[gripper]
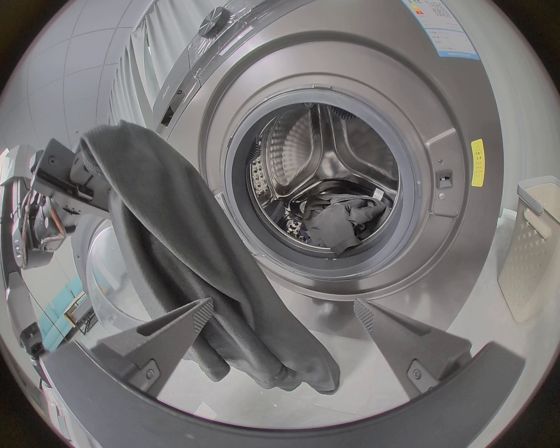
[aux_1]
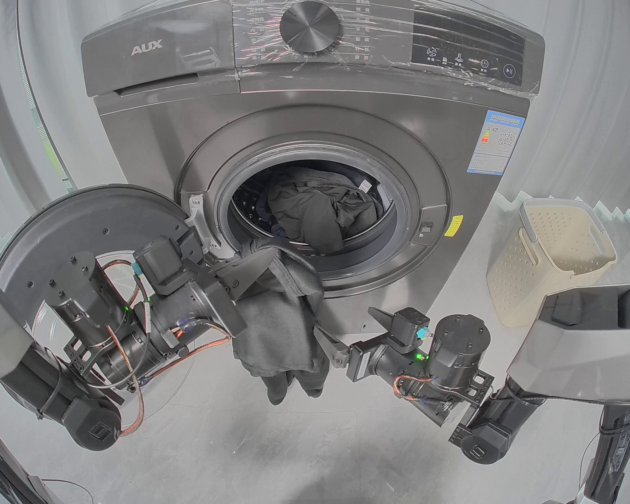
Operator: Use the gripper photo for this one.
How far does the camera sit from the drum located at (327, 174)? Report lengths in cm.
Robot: about 45.3 centimetres
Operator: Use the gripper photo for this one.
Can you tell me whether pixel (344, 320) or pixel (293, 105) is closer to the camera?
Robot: pixel (293, 105)
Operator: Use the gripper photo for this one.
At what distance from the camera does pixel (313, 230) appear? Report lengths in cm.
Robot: about 38.9 centimetres
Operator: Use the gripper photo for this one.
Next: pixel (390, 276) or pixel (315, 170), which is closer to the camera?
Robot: pixel (390, 276)
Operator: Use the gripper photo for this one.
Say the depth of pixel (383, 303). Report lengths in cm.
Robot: about 24.5 centimetres
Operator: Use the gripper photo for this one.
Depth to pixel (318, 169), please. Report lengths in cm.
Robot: about 45.7 centimetres
